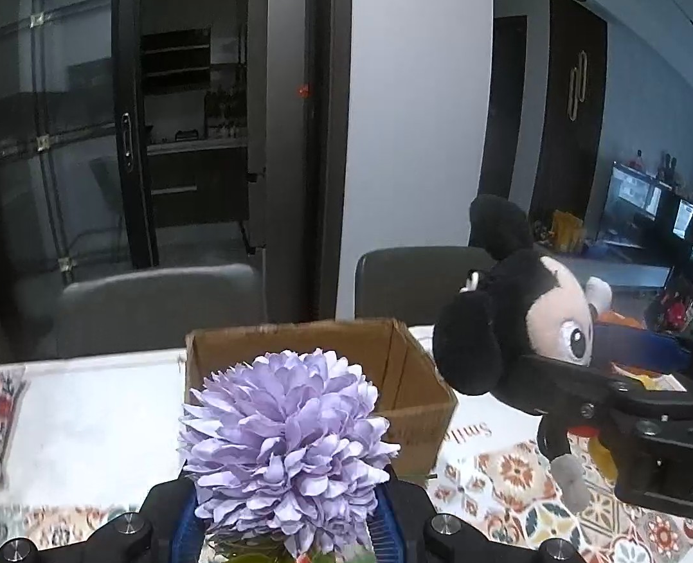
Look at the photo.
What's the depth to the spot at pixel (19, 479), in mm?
315
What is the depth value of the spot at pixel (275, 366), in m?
0.102
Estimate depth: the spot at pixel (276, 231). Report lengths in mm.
1693
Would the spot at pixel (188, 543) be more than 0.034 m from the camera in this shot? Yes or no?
yes
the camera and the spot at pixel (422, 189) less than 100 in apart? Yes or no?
yes
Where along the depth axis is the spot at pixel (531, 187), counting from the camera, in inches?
105.1
